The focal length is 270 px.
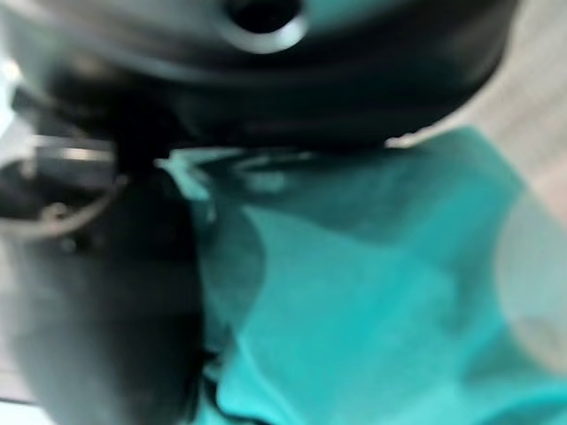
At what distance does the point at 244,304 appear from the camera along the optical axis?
0.242 feet

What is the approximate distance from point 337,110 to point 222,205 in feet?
0.14

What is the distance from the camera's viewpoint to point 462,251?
9.6 centimetres

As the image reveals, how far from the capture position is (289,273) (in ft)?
0.26

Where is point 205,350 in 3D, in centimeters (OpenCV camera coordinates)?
(-2.1, 3.6, 7.5)

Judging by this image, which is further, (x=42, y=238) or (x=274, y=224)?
(x=274, y=224)

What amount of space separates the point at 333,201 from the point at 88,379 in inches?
3.18

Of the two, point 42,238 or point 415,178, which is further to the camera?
point 415,178

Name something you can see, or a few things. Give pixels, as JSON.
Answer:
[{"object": "teal cloth", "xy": [382, 291]}]

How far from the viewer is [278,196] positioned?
0.281ft

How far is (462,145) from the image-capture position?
4.81 inches

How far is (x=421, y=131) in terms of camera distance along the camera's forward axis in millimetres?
79

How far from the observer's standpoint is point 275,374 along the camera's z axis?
72 millimetres

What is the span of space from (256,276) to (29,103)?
67mm

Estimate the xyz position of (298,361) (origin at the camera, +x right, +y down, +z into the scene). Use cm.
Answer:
(0.4, 3.8, 7.3)

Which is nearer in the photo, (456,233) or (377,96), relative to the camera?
(377,96)

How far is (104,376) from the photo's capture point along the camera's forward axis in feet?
0.20

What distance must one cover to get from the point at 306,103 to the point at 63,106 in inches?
2.19
